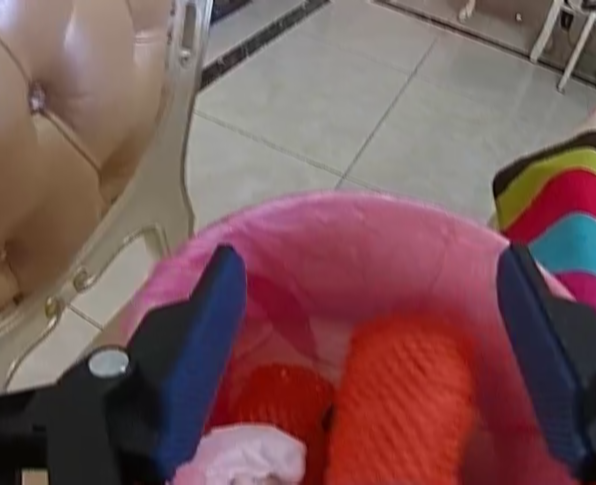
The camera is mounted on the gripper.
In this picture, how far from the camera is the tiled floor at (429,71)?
2.17 metres

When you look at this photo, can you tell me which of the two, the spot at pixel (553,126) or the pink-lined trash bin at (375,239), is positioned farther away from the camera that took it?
the spot at pixel (553,126)

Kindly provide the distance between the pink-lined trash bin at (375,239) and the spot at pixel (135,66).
0.28 metres

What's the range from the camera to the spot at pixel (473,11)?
2.78 metres

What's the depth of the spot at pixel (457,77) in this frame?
2.19 metres

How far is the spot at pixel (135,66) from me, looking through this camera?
0.45 metres

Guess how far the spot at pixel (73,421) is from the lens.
0.07 metres

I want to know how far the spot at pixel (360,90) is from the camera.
1.97 metres

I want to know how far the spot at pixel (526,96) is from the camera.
2.17 metres

